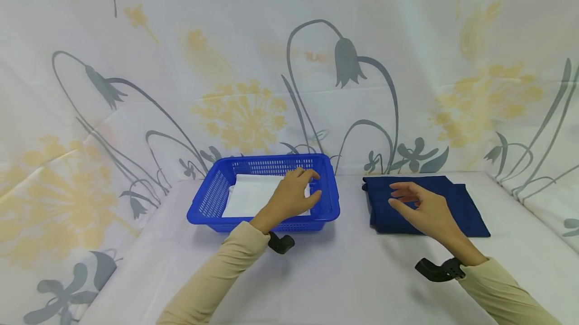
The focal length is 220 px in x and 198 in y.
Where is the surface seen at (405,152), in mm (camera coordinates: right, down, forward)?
(353, -35, 651)

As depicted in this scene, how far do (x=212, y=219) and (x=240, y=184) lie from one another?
6.31 inches

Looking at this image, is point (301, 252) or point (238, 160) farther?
point (238, 160)

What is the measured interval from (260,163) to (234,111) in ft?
0.654

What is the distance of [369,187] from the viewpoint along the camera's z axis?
0.618 meters

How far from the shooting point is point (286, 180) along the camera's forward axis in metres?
0.443

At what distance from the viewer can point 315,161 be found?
27.09 inches

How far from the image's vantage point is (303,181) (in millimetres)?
423

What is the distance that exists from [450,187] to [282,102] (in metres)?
0.524

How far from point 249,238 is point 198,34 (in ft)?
1.565

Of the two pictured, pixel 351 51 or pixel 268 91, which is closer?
pixel 351 51

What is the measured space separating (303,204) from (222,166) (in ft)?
1.227

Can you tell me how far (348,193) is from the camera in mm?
654

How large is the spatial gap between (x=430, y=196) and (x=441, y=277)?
14.2 cm

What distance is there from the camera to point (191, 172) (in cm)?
75.9

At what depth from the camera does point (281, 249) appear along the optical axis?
15.28 inches

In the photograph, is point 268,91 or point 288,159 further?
point 288,159

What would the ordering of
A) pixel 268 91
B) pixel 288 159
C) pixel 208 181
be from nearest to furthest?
pixel 268 91 < pixel 208 181 < pixel 288 159

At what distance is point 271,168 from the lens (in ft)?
2.307

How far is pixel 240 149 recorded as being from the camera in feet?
2.252

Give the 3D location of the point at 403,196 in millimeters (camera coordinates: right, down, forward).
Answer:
(243, 78, 459)

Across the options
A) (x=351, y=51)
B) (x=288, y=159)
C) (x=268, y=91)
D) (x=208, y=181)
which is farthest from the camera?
(x=288, y=159)

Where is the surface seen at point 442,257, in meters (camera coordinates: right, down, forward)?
(0.336, 0.228, 0.472)
